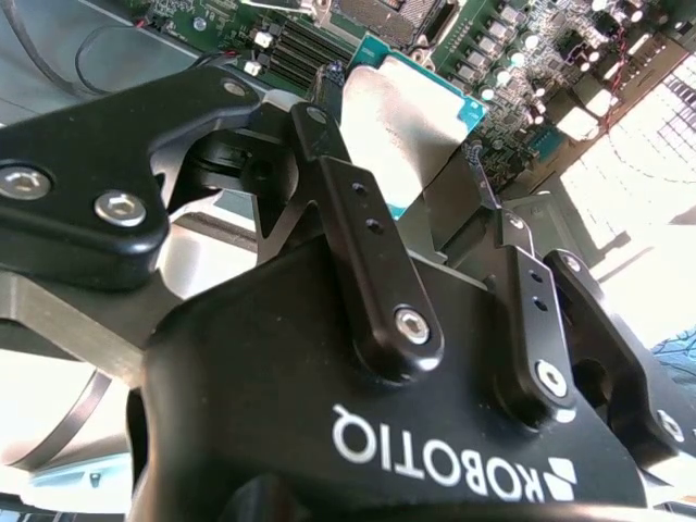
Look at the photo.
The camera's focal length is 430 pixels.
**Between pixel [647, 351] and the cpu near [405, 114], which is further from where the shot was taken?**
the cpu near [405, 114]

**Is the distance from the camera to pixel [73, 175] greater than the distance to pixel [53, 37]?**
nope

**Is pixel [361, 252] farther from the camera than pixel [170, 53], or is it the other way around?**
pixel [170, 53]

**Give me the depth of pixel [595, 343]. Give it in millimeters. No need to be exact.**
118 mm

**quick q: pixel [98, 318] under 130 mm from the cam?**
yep

